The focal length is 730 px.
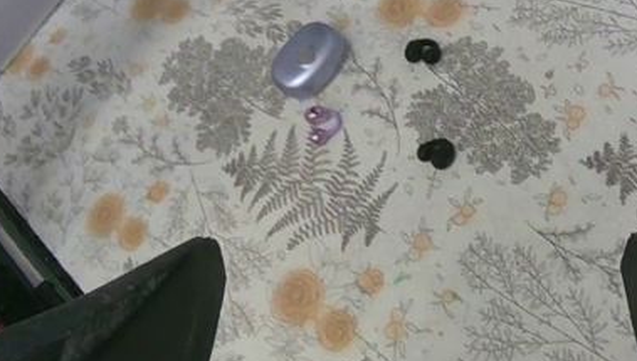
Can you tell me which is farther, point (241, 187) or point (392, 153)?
point (241, 187)

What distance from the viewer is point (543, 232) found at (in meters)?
0.442

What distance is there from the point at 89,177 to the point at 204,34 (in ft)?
0.530

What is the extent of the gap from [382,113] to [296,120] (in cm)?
7.5

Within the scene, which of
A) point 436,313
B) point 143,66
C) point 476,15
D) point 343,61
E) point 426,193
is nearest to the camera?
point 436,313

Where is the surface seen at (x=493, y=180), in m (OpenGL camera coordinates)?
(0.117, 0.000, -0.473)

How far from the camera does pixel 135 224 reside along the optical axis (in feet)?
2.053

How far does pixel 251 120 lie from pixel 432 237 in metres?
0.199

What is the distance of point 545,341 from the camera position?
16.44 inches

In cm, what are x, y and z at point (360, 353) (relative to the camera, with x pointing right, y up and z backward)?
(2.9, -11.2, -47.7)

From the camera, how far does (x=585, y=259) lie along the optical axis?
1.386 feet

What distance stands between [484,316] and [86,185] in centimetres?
39.0

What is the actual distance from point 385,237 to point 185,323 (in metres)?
0.376

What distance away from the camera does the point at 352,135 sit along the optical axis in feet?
1.792

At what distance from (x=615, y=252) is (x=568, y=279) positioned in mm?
32

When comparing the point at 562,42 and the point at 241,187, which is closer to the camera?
the point at 562,42

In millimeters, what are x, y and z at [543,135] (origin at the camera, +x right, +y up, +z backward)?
(149, 30, -466)

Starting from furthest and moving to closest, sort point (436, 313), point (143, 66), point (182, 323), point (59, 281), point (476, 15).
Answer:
point (143, 66) → point (59, 281) → point (476, 15) → point (436, 313) → point (182, 323)

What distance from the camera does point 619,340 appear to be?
0.396 metres

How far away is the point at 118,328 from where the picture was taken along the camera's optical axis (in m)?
0.104

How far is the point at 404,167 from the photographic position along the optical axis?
0.513 meters

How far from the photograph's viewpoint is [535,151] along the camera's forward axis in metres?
0.465

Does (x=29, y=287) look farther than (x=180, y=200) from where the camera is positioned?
Yes
